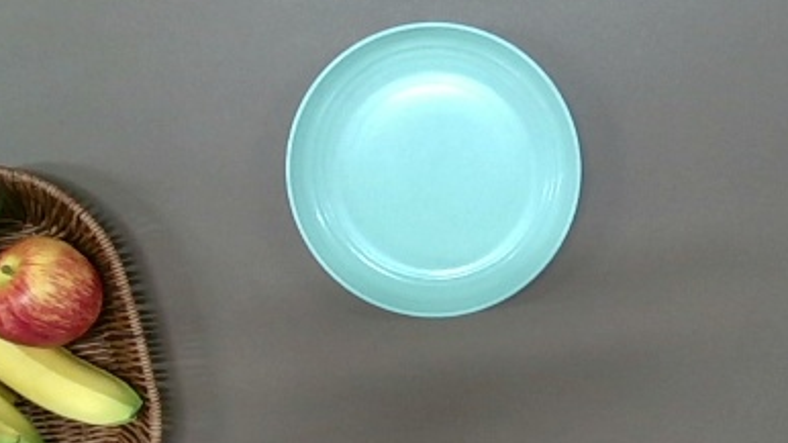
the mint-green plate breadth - 19.7 centimeters
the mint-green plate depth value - 54.7 centimeters
